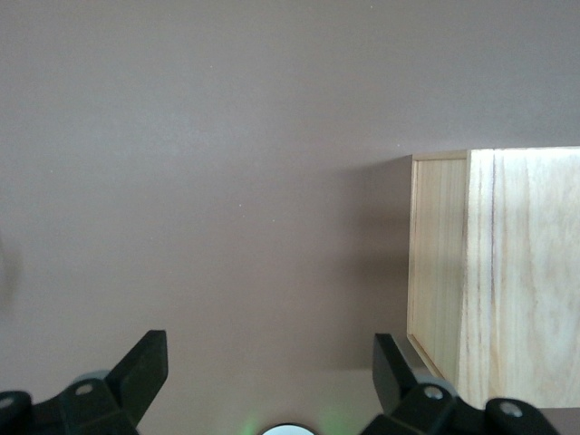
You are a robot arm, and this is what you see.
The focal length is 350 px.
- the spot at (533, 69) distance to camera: 603mm
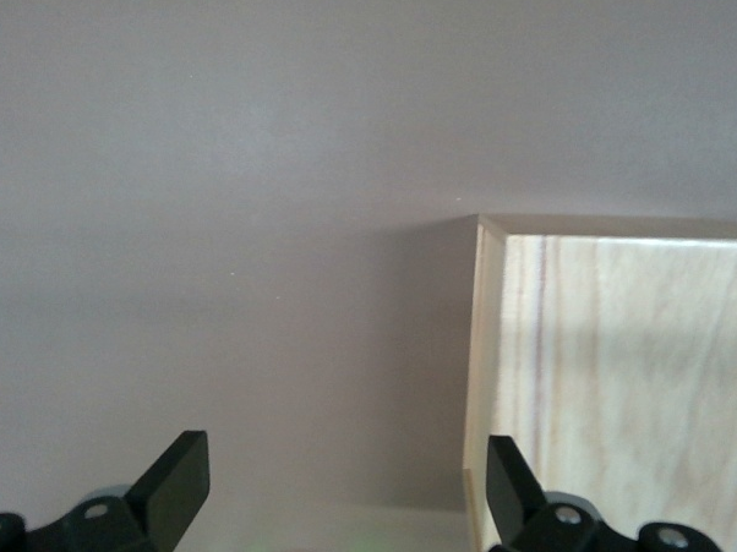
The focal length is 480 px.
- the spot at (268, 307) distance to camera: 623mm
